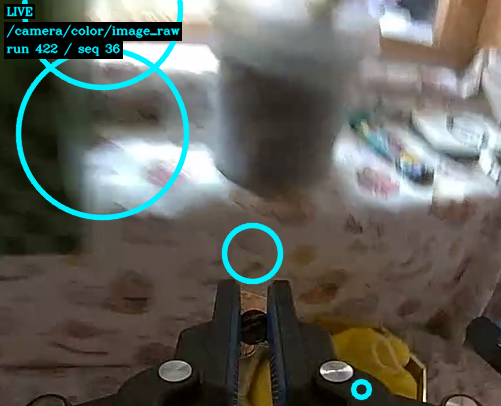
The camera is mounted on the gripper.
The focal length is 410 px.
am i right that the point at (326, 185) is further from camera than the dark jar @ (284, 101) Yes
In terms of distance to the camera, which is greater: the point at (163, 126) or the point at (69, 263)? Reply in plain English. For the point at (163, 126) versus the point at (69, 263), the deeper object is the point at (163, 126).
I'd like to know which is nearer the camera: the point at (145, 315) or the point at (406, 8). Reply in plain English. Of the point at (145, 315) and the point at (406, 8), nearest the camera position is the point at (145, 315).
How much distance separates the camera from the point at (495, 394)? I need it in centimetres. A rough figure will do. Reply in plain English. The point at (495, 394) has a depth from the camera of 30 centimetres.
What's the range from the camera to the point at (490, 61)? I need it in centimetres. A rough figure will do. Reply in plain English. Seen from the camera, the point at (490, 61) lies at a depth of 34 centimetres.
